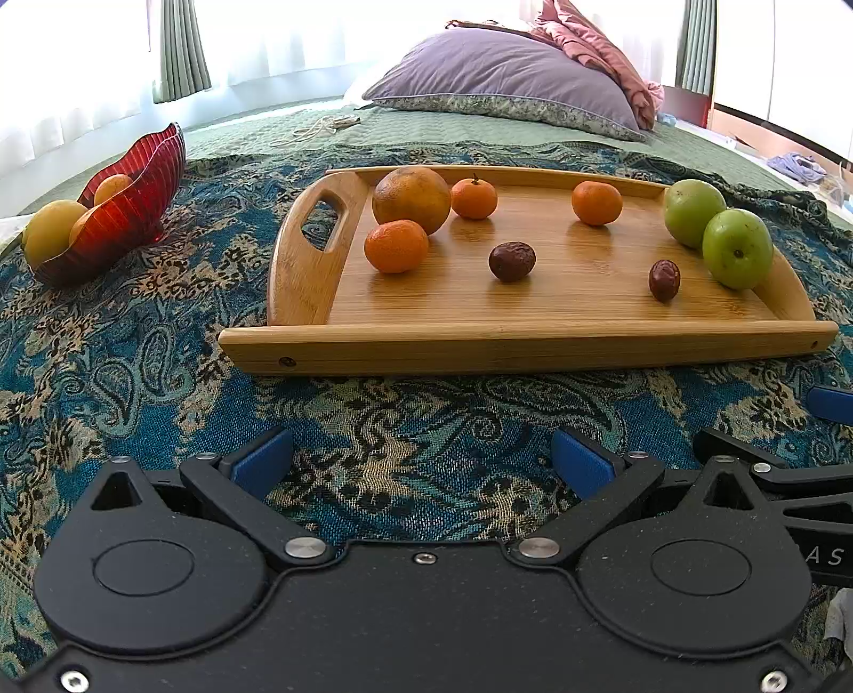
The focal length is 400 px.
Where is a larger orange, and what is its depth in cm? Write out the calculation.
Pixel: (416, 193)
Edges: (374, 189), (449, 205)
Size in the image = √((449 - 374)² + (205 - 189)²) = 77 px
Physical size ≈ 4.8 cm
Distance from the camera = focal length · physical size / size in the image = 400 · 4.8 / 77 = 24.9 cm
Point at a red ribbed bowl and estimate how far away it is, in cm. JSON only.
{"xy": [126, 222], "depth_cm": 25.3}
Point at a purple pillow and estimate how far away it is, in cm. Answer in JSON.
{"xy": [460, 71], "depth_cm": 78.2}
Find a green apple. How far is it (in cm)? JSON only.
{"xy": [735, 241], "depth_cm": 19.4}
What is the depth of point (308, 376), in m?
0.172
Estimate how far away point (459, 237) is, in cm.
26.3
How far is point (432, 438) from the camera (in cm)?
14.7
